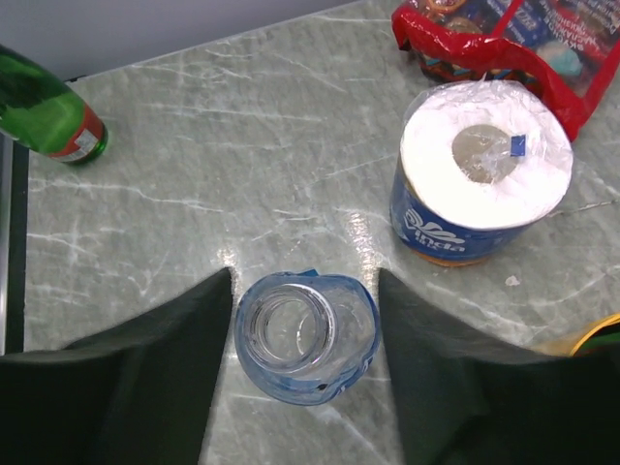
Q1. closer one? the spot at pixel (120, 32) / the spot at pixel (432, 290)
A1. The spot at pixel (432, 290)

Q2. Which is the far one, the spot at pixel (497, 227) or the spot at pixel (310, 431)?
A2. The spot at pixel (310, 431)

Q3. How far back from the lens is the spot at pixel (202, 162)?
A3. Approx. 0.378 m

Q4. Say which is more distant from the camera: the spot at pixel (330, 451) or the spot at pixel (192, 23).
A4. The spot at pixel (192, 23)

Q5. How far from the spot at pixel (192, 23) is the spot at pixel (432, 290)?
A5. Approx. 0.394 m

